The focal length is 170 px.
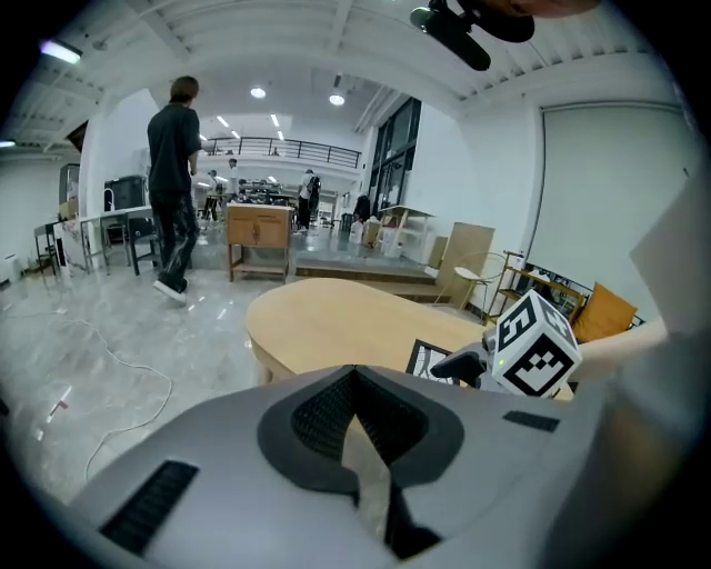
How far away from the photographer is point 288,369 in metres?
0.271

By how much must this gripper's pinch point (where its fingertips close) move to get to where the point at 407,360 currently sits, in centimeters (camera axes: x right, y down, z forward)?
(10.6, 10.9, 22.6)

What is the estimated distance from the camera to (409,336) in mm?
423

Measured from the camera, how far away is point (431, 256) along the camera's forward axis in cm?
238.4

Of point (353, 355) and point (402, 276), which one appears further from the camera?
point (402, 276)

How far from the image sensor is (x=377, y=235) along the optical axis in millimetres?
3251

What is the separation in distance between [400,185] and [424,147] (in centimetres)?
134.0

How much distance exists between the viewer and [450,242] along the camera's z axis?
6.897 feet

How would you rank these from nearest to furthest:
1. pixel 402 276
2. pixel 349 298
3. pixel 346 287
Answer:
pixel 349 298 → pixel 346 287 → pixel 402 276

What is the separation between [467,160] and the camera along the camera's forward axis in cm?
172.4

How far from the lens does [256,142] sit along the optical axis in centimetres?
409.2

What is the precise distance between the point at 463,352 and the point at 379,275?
1756 millimetres

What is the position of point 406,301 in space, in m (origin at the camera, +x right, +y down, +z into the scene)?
(0.200, 0.063, 0.629)

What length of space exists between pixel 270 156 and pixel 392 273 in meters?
5.701

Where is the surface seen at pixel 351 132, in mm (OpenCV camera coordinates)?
(-87, -5332, 4678)

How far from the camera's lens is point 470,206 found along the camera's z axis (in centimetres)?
179.1

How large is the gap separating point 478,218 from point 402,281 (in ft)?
4.062

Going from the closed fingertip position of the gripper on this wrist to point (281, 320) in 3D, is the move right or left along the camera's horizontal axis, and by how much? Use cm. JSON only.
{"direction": "left", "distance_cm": 18.9}

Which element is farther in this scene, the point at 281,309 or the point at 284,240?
the point at 284,240

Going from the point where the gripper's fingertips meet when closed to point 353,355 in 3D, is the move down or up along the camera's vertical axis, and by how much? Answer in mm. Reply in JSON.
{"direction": "down", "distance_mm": 91}

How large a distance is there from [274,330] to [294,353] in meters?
0.087

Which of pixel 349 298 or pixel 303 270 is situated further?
pixel 303 270

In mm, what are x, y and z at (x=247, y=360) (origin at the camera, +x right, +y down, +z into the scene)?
(-549, 387, 737)

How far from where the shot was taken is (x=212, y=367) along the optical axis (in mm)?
633

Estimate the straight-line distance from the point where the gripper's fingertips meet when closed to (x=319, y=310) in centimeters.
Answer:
37.8

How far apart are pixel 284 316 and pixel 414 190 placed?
344.3cm

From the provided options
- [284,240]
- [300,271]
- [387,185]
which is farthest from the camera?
[387,185]
